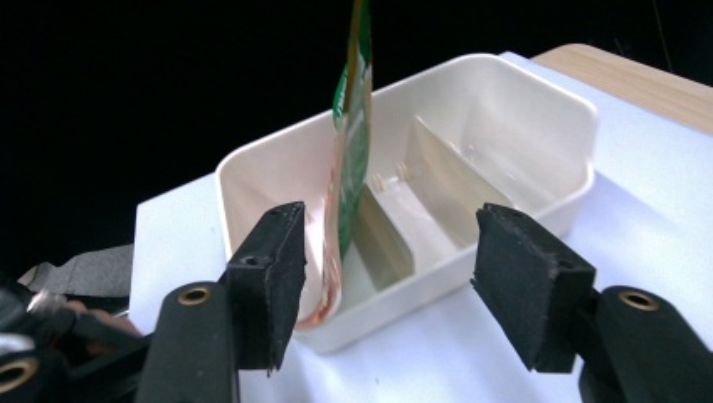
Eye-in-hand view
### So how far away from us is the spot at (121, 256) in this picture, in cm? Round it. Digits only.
134

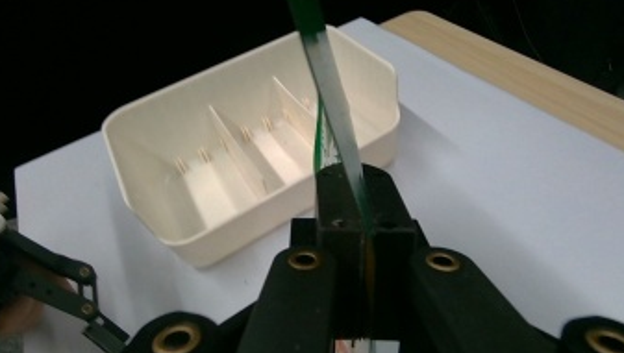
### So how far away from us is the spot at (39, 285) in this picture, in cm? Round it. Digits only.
23

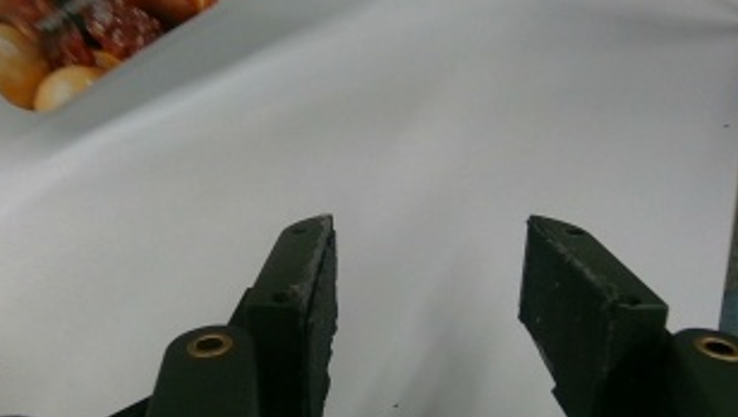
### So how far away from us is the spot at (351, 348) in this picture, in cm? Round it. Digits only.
15

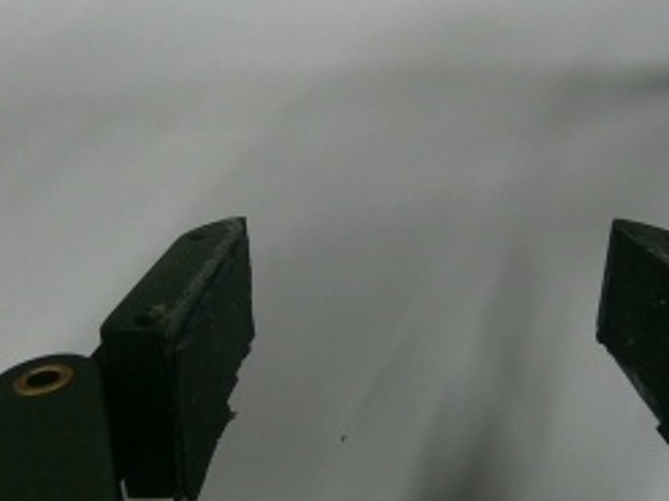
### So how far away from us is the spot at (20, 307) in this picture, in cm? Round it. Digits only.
16

